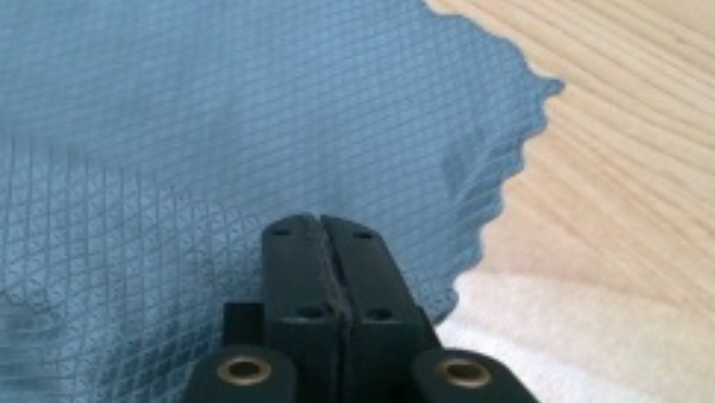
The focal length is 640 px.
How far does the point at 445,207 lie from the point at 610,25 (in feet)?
0.248

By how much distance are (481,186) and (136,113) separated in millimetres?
80

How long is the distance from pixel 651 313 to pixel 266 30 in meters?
0.109

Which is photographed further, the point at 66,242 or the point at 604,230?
the point at 604,230

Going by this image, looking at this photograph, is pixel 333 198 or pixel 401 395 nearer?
pixel 401 395

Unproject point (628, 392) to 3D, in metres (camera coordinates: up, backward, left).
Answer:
(-0.040, -0.139, -0.055)

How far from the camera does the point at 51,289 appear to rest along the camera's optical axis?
95mm

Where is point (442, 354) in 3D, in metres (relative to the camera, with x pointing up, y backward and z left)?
(-0.018, -0.077, -0.010)

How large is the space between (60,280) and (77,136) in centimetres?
4.9

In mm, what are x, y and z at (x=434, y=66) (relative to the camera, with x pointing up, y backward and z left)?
(33, -165, -18)

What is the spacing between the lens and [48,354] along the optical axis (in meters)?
0.092

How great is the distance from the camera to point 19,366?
0.094m

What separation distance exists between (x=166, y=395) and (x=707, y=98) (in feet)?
0.509

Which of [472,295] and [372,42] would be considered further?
[372,42]

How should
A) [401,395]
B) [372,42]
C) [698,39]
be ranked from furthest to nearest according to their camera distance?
[698,39]
[372,42]
[401,395]

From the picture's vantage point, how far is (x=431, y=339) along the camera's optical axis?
0.273 ft

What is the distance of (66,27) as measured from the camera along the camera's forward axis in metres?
0.147

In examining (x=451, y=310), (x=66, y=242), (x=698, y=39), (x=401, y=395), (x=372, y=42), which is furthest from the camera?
(x=698, y=39)

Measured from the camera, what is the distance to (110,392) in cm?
9.3

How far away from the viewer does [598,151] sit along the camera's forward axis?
0.165 metres

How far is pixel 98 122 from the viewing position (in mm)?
138

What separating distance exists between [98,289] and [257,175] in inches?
2.03

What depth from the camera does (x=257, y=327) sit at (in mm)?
85
